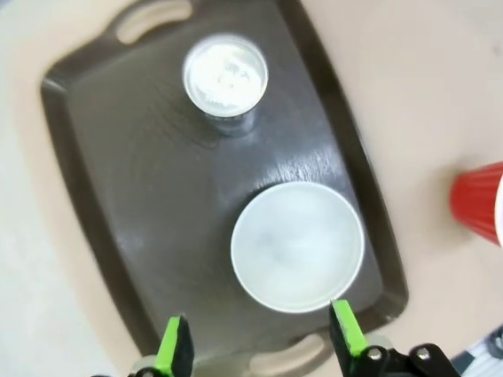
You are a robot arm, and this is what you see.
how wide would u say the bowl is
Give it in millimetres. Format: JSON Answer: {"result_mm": 118}
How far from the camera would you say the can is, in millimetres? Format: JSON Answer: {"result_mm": 186}
